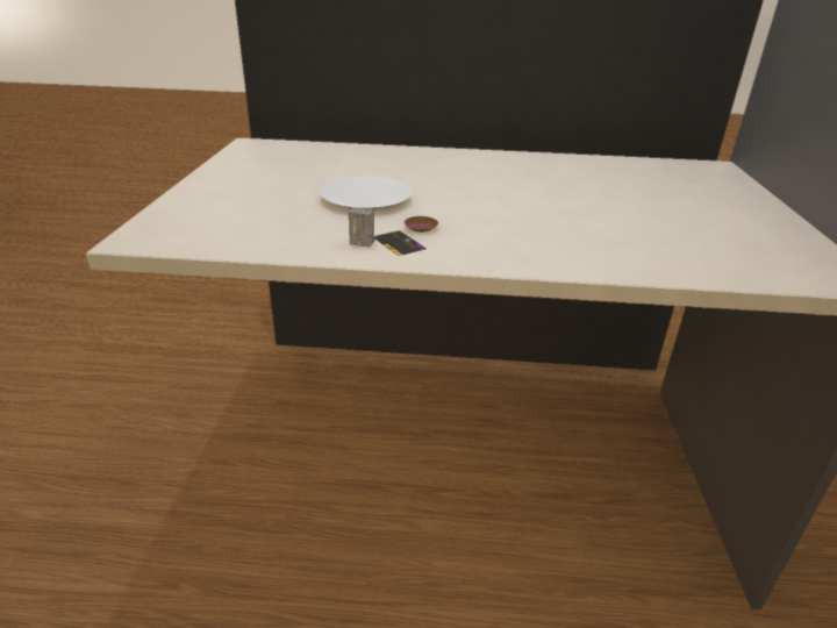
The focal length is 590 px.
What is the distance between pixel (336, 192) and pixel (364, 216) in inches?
9 inches
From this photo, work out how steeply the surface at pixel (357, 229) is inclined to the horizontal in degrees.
90 degrees
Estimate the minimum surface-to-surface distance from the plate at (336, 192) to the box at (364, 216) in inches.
4 inches
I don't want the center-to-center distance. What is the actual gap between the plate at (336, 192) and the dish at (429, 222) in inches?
2 inches
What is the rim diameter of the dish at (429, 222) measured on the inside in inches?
2 inches
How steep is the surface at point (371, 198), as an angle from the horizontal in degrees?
0 degrees
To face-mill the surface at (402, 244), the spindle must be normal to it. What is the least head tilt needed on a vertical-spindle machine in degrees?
0 degrees
